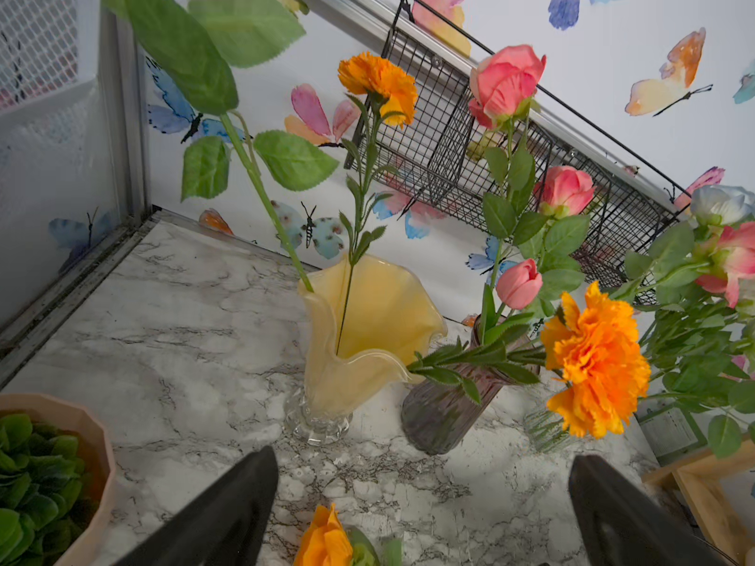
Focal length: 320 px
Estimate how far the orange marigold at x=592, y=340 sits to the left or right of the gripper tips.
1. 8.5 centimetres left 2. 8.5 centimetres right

2

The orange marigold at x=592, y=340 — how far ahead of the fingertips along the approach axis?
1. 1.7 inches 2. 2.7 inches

2

